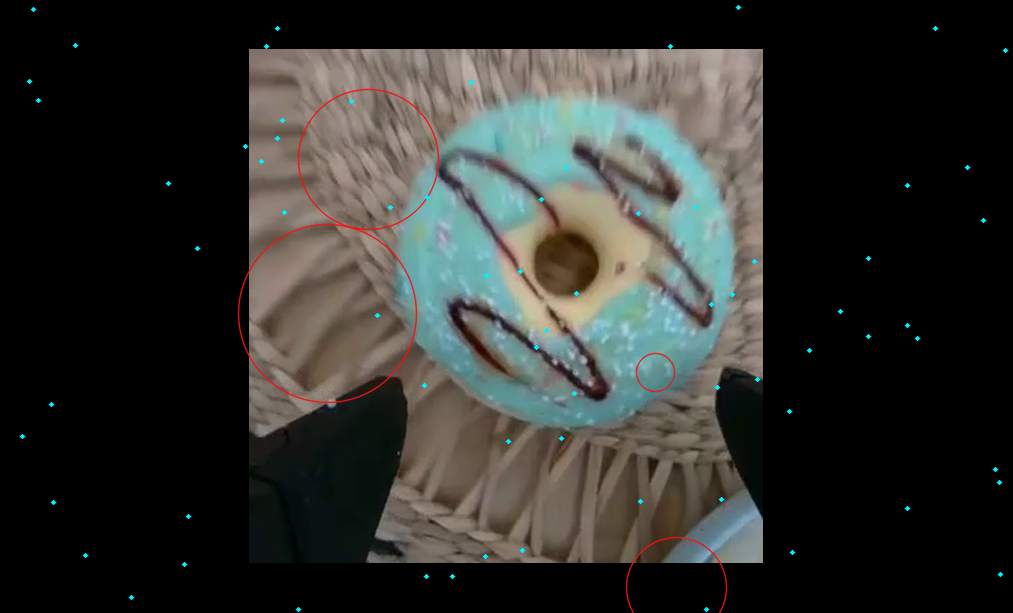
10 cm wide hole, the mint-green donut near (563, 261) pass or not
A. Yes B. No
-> A.
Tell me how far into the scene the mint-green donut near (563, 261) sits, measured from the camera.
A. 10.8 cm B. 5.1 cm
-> A.
